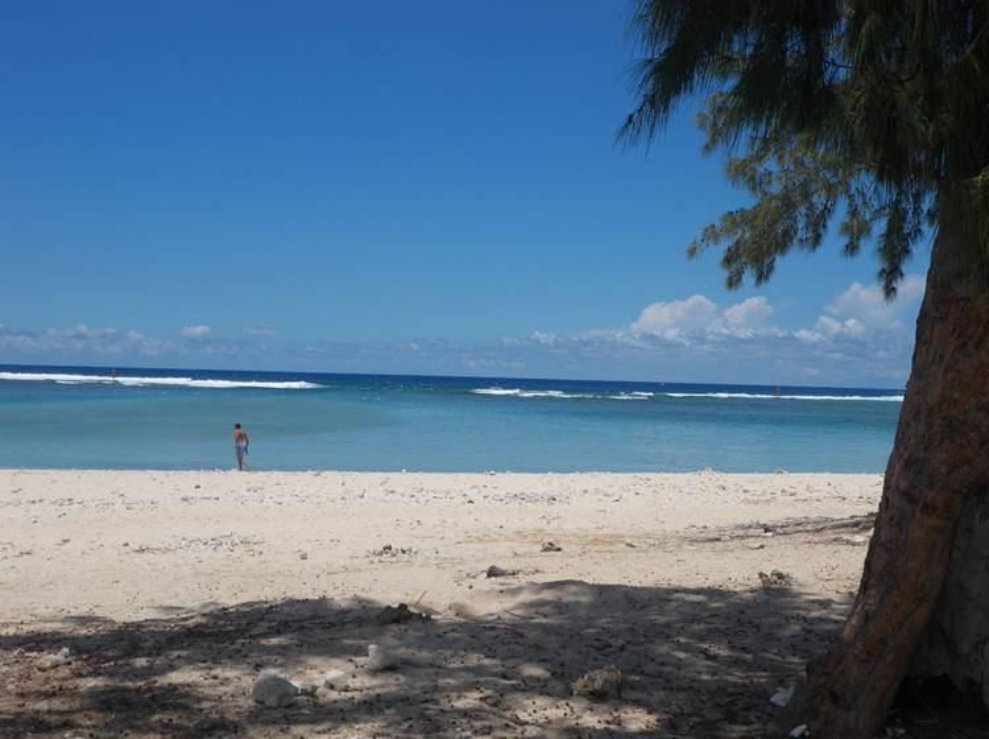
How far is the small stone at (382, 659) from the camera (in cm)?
453.1
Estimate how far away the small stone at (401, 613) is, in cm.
547.9
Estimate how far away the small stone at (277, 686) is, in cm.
414.8
